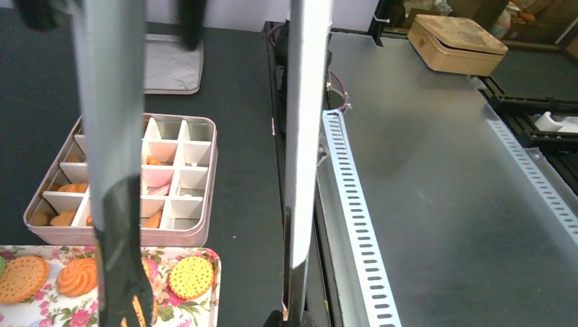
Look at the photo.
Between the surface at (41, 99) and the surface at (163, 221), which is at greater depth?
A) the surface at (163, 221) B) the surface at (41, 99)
B
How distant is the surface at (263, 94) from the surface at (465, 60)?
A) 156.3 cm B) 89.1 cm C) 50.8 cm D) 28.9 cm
C
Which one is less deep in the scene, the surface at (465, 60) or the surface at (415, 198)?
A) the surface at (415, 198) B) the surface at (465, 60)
A
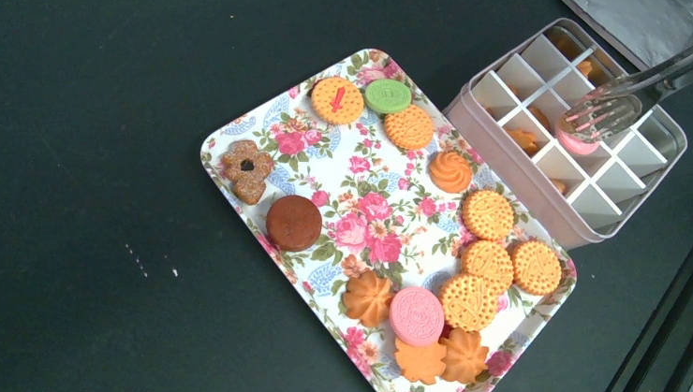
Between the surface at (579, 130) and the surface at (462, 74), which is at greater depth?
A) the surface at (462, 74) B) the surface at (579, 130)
A
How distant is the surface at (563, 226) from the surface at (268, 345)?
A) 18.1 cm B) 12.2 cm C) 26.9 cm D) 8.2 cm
C
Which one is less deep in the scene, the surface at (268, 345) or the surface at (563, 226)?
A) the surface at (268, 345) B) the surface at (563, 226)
A
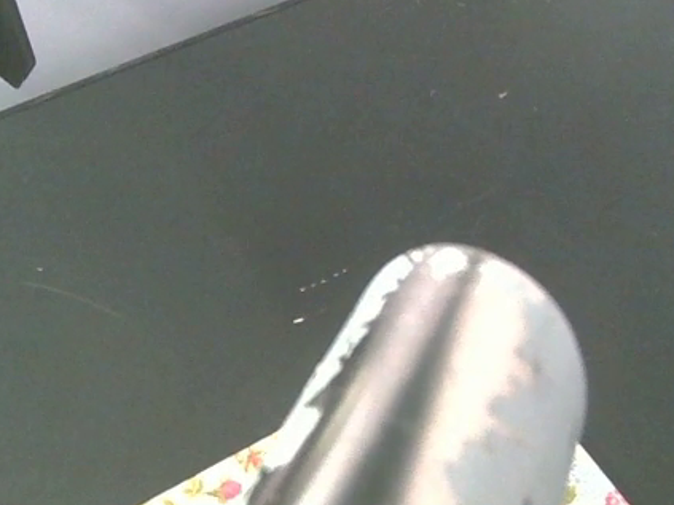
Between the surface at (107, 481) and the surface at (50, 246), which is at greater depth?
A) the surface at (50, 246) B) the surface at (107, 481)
A
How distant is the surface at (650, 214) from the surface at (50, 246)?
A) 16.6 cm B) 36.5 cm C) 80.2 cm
B
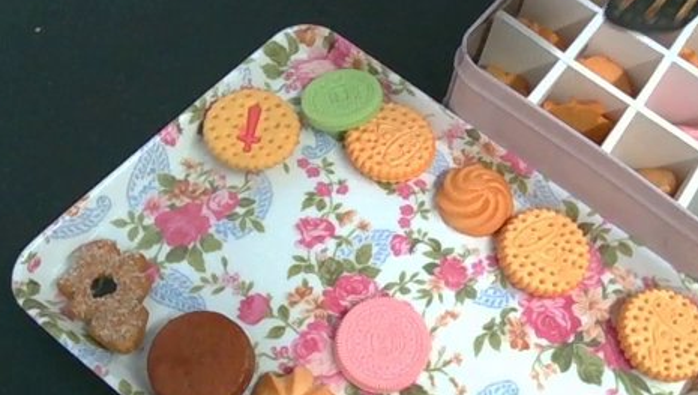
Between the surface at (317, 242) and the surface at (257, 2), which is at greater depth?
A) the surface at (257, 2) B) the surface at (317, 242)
A
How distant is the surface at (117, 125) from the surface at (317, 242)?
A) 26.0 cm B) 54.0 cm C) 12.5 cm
C
